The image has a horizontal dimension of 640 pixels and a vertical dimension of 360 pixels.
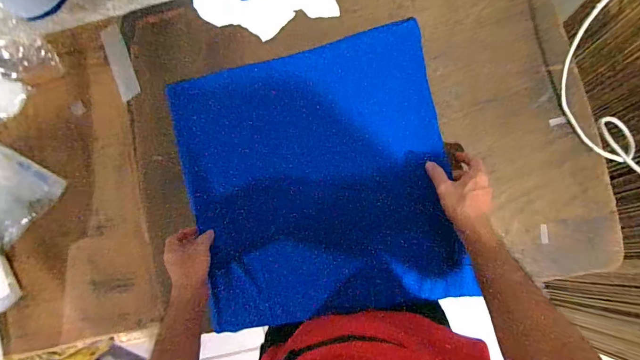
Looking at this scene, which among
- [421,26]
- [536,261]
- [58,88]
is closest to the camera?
[536,261]

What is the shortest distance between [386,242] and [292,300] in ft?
0.639

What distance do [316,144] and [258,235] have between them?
19.7cm

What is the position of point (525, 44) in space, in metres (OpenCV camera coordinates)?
(0.362, -0.238, 0.623)

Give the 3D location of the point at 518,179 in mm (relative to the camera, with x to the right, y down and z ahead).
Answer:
(331, -1, 590)

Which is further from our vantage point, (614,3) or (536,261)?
(614,3)

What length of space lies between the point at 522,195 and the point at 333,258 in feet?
1.108

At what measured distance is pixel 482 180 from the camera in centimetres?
51.2

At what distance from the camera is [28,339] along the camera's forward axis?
26.73 inches

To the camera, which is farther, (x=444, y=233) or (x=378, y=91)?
(x=378, y=91)

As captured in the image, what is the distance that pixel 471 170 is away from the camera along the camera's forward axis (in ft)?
1.778

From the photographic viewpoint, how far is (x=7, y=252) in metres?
0.652

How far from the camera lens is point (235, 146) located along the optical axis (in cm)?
65.6

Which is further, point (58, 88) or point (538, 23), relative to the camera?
point (58, 88)

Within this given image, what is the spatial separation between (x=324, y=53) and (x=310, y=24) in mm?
59

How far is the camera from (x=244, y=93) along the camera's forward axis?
673mm

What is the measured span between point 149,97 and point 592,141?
0.796m

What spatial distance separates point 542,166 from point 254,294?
20.93 inches

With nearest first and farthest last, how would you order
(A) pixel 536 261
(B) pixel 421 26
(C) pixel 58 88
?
(A) pixel 536 261 → (B) pixel 421 26 → (C) pixel 58 88

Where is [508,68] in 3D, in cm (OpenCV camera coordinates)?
(32.8, -19.5, 61.9)

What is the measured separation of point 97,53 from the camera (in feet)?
2.364

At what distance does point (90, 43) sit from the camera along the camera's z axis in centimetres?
71.5

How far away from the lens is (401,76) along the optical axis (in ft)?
2.133
